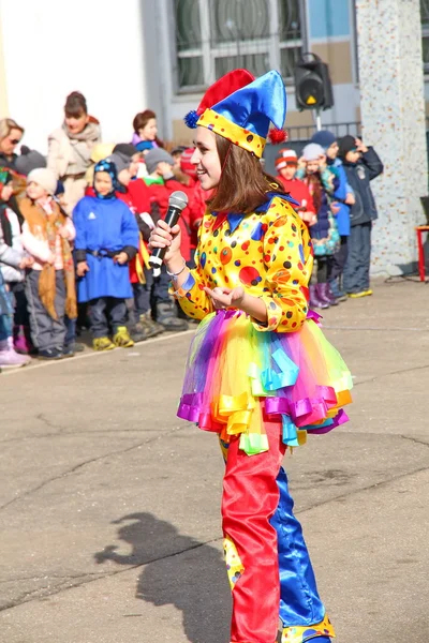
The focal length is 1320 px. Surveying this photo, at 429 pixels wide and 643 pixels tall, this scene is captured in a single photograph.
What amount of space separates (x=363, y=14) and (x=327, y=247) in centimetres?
423

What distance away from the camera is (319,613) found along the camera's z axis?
14.1 ft

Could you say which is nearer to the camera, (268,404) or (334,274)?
(268,404)

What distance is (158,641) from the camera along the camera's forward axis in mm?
4672

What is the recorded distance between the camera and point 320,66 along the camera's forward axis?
60.2ft

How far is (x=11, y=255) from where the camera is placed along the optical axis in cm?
1093

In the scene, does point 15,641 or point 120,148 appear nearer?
point 15,641

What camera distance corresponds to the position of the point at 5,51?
21938mm

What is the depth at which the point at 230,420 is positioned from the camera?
4.14m

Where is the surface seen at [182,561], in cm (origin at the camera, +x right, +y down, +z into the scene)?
(-13, 101, 555)

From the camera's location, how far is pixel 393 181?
16.5 meters

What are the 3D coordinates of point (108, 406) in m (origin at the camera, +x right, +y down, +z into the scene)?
(-0.73, 0.59, 9.10)

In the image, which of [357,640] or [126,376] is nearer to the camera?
[357,640]

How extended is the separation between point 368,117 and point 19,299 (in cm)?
663

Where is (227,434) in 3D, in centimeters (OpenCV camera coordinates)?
(4, 36, 415)

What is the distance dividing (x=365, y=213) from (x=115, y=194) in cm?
372

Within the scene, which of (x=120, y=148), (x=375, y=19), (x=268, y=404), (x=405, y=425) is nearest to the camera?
(x=268, y=404)

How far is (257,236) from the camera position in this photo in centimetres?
415

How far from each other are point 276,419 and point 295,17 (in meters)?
21.1

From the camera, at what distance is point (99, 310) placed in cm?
1174

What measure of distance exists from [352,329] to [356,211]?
2.76 m

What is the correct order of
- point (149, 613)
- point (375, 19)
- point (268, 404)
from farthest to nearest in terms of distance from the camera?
point (375, 19) > point (149, 613) > point (268, 404)

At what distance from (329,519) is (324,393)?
195 cm
